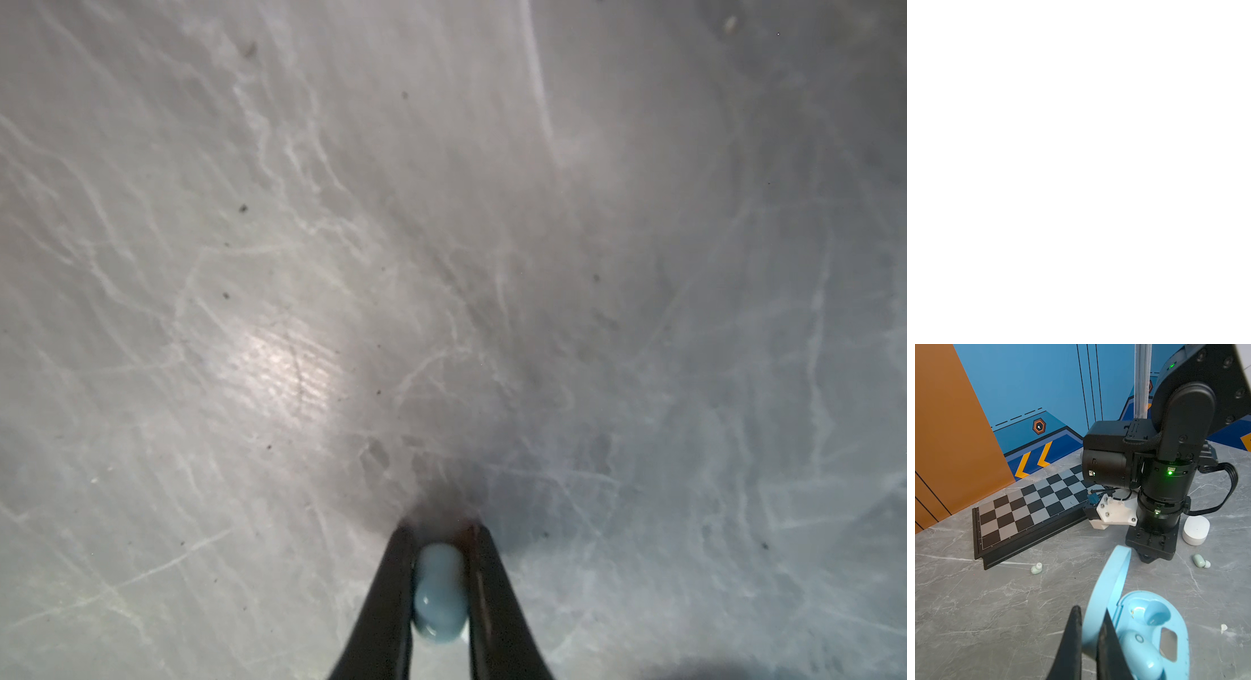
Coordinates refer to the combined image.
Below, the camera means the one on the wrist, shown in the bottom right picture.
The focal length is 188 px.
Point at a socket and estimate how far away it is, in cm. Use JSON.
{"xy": [1155, 613], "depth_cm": 11.0}
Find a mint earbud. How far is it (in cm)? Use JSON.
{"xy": [1201, 561], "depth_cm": 31.9}
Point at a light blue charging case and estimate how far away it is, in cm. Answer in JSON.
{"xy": [1153, 634], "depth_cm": 9.8}
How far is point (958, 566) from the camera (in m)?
0.397
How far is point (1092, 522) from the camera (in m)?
0.319
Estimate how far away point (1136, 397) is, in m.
0.782
